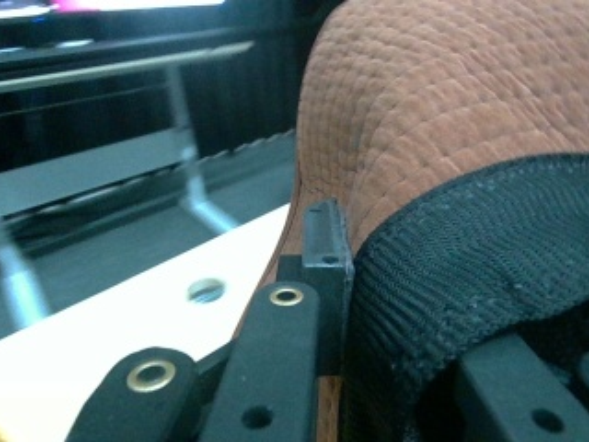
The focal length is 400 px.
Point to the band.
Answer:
(508, 240)

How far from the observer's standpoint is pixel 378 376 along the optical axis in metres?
0.07

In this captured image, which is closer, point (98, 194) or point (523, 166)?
point (523, 166)

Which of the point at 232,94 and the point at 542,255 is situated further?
the point at 232,94

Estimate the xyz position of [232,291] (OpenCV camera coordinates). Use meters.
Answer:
(-0.069, 0.080, 0.455)

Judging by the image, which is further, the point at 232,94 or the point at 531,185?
the point at 232,94

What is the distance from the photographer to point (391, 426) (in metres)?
0.07

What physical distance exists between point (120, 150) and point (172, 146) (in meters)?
0.21

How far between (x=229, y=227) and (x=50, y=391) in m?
1.36

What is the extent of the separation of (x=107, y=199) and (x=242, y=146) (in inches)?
33.12

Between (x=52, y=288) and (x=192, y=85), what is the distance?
4.023 ft

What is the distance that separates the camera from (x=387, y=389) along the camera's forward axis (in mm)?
69

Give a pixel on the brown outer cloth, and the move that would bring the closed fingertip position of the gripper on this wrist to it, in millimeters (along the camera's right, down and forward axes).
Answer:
(488, 102), offset (30, -34, -26)

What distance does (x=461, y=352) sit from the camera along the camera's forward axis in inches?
2.38

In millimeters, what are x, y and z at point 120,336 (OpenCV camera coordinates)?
(-175, 116, 408)

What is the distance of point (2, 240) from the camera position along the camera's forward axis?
1495 mm

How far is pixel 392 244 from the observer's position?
3.03 inches

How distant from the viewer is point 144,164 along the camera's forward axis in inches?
68.53

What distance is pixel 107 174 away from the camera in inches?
65.85
